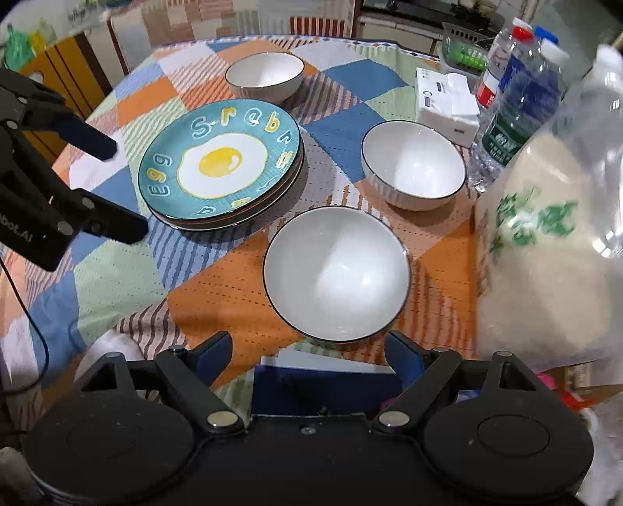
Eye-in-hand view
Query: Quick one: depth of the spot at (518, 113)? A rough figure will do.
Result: 21cm
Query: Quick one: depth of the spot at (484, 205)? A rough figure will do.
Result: 26cm
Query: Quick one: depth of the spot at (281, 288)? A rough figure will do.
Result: 24cm
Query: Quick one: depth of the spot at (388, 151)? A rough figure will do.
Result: 31cm
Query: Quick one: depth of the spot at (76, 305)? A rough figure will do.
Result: 27cm
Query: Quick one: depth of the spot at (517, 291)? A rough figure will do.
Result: 18cm
